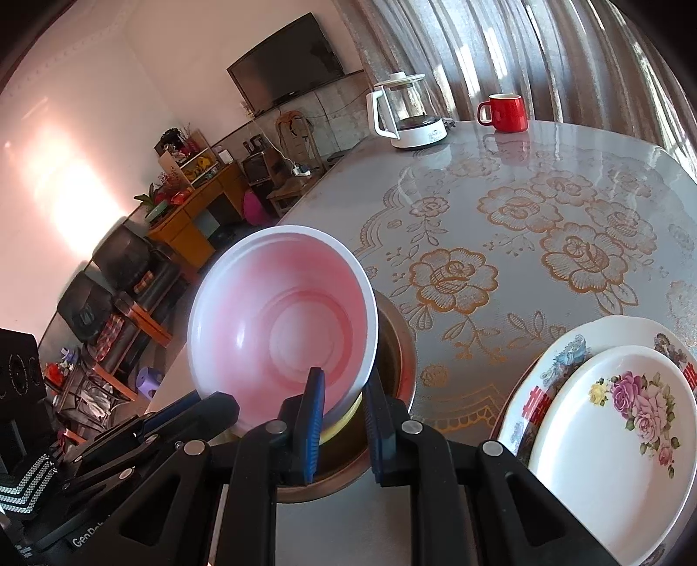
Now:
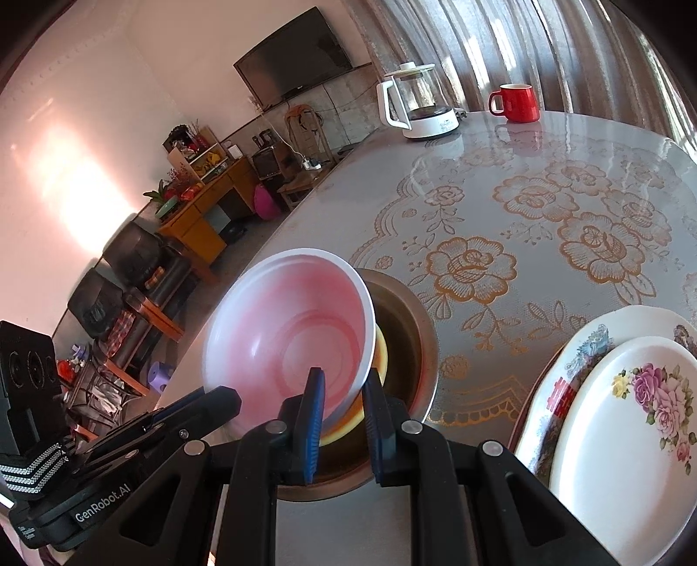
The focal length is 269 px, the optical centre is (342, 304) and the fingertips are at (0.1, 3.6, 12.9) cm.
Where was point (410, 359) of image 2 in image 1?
[390, 368]
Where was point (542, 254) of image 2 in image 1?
[524, 265]
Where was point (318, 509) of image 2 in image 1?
[311, 509]
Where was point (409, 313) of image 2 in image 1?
[390, 324]
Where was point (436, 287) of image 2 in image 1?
[418, 297]
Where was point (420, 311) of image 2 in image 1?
[401, 322]
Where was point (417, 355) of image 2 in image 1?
[397, 365]
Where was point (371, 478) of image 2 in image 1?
[357, 479]
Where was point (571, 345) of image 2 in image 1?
[547, 355]
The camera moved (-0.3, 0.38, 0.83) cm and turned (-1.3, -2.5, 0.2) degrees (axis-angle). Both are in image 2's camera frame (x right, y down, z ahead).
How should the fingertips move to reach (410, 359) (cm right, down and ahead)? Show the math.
Match in image 1: (390, 368)
Lens distortion: small
Without the rotation = (390, 368) rotated by (1.3, 2.5, -0.2) degrees = (402, 362)
Shift in x = 402 - 410 = -8 px, too small to triangulate
Depth ≈ 15.7 cm
Right of the camera ≈ 4.1 cm
Down from the camera ≈ 3.3 cm
From the fingertips = (right, down, depth) - fingertips = (4.1, 3.3, 15.7) - (0.1, 3.6, 12.9) = (4.0, -0.3, 2.8) cm
Between the fingers? no
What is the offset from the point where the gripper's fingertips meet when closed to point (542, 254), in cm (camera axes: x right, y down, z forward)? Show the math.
Match in image 1: (524, 265)
Lens distortion: too large to triangulate
Depth ≈ 20.0 cm
Right of the camera ≈ 19.0 cm
Down from the camera ≈ -4.7 cm
From the fingertips = (right, down, depth) - fingertips = (19.0, -4.7, 20.0) - (0.1, 3.6, 12.9) = (18.9, -8.3, 7.1) cm
Between the fingers? no
